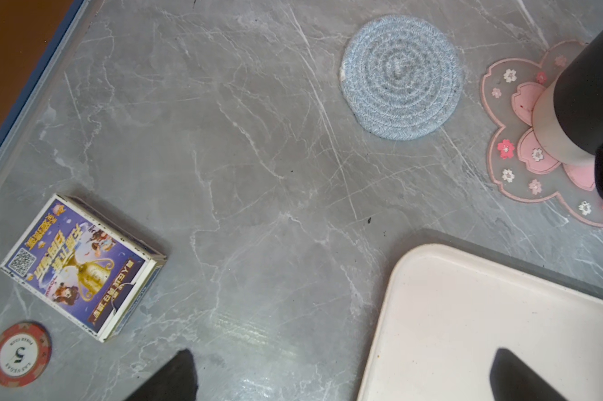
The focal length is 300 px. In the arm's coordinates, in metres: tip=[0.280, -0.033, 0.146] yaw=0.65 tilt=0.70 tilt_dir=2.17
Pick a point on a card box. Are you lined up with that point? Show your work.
Card box: at (83, 266)
Where the gripper would land if it went straight down: (334, 312)
Error right in the picture ≈ -0.173 m
Error up in the picture ≈ 0.031 m
Picture right, in the arm's axes = (cos(yaw), sin(yaw)) = (cos(0.65), sin(0.65)) = (0.796, 0.605)
Picture up, in the arm's axes = (-sin(yaw), cos(yaw)) = (-0.605, 0.796)
Move = error right * picture right + error up * picture up = -0.173 * (0.796, 0.605) + 0.031 * (-0.605, 0.796) = (-0.156, -0.080) m
Goal = tip + move = (0.280, -0.033) + (-0.156, -0.080) = (0.124, -0.113) m
Distance to move = sqrt((-0.156)^2 + (-0.080)^2) = 0.175 m
Lined up (within 0.02 m)? 0.175 >= 0.02, so no
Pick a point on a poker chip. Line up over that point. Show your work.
Poker chip: at (19, 353)
Where the gripper would land if it went straight down: (334, 312)
Error right in the picture ≈ -0.222 m
Error up in the picture ≈ -0.024 m
Picture right, in the arm's axes = (cos(yaw), sin(yaw)) = (cos(0.65), sin(0.65)) = (0.796, 0.605)
Picture up, in the arm's axes = (-sin(yaw), cos(yaw)) = (-0.605, 0.796)
Move = error right * picture right + error up * picture up = -0.222 * (0.796, 0.605) + (-0.024) * (-0.605, 0.796) = (-0.162, -0.153) m
Goal = tip + move = (0.280, -0.033) + (-0.162, -0.153) = (0.118, -0.186) m
Distance to move = sqrt((-0.162)^2 + (-0.153)^2) = 0.223 m
Already lined up (within 0.02 m)? 0.223 >= 0.02, so no
